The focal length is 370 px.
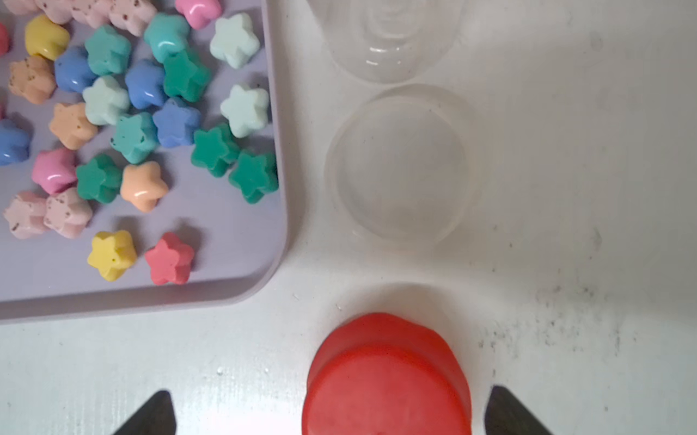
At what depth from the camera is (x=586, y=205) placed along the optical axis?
0.165 m

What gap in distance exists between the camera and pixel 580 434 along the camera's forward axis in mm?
164

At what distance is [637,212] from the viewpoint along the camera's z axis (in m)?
0.163

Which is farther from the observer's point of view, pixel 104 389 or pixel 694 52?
pixel 104 389

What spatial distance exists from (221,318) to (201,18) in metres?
0.143

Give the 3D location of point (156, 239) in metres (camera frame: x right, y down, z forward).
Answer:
(-0.100, 0.011, 0.184)

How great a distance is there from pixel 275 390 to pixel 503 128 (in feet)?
0.514

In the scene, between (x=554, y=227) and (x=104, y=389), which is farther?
(x=104, y=389)

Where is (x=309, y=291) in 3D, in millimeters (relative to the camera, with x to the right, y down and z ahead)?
(-20, 33, 178)

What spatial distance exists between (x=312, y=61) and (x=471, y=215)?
0.103 meters

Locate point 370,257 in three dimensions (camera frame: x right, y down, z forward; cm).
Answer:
(1.0, 1.7, 17.5)

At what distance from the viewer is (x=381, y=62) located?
176 mm

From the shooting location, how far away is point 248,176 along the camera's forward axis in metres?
0.168

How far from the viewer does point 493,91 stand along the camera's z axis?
17.0 cm

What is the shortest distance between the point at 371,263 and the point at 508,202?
6.6cm

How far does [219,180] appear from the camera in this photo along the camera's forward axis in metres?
0.182

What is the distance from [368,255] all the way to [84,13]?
18.9 centimetres

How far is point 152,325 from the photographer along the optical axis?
0.615 feet

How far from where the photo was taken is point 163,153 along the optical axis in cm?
18.5

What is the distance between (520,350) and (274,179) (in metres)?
0.131
